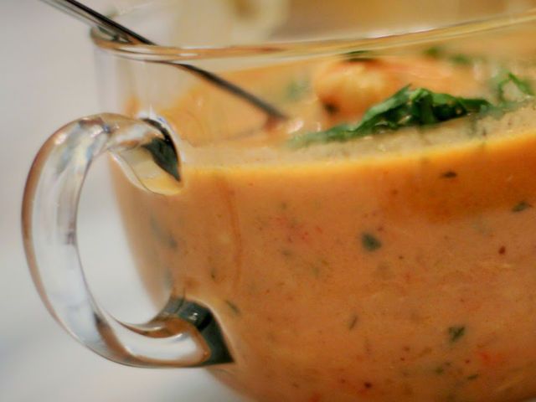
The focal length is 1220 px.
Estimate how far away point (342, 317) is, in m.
0.254
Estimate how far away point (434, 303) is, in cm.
25.1
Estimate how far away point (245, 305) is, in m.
0.262
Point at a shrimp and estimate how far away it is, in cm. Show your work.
Pixel: (385, 81)
Edges: (313, 88), (472, 74)
Apparent span = √((472 − 313)² + (88 − 74)²) = 160 px
Real span ≈ 3.4 cm
Depth = focal length × real span / apparent span = 1220 × 3.4 / 160 = 25.9 cm
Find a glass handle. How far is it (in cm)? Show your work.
Pixel: (63, 257)
Edges: (65, 126), (148, 365)
Apparent span = √((148 − 65)² + (365 − 126)²) = 253 px
Real span ≈ 5.2 cm
Depth = focal length × real span / apparent span = 1220 × 5.2 / 253 = 25.1 cm
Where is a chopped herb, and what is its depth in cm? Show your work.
Pixel: (398, 115)
Edges: (289, 141), (487, 100)
Apparent span = √((487 − 289)² + (141 − 100)²) = 202 px
Real span ≈ 4.0 cm
Depth = focal length × real span / apparent span = 1220 × 4.0 / 202 = 24.2 cm
